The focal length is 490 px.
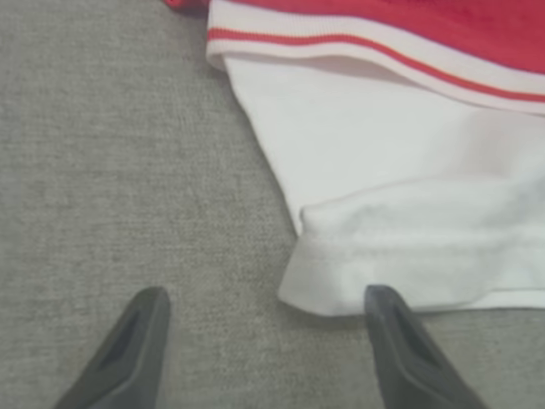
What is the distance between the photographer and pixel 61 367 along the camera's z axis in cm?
9.5

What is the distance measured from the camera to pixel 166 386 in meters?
0.099

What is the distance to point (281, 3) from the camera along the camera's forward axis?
6.12 inches

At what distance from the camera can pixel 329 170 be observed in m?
0.137

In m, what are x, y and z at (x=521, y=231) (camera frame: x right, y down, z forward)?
(0.068, 0.007, 0.132)

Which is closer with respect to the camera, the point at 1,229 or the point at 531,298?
the point at 1,229

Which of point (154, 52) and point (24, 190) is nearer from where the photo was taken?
point (24, 190)

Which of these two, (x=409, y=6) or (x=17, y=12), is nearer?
(x=17, y=12)

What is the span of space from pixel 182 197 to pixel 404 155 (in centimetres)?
6.5

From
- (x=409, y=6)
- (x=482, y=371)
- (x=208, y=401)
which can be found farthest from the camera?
(x=409, y=6)

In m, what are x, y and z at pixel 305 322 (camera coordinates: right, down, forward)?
(0.008, 0.028, 0.115)

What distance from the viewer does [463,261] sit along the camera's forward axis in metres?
0.123

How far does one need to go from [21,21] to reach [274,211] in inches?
3.72

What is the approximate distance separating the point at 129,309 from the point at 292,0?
11.0cm

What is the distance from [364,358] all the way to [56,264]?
0.242ft

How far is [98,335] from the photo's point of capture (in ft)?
0.331

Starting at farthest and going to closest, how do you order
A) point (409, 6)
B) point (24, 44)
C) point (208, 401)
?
1. point (409, 6)
2. point (24, 44)
3. point (208, 401)

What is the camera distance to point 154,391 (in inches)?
3.19

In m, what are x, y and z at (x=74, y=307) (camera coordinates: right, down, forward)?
(-0.042, 0.022, 0.103)

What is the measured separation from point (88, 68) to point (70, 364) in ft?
0.283

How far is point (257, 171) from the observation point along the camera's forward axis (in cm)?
13.7

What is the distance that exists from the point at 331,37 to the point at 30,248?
0.344ft

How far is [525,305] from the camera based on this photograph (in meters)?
0.132
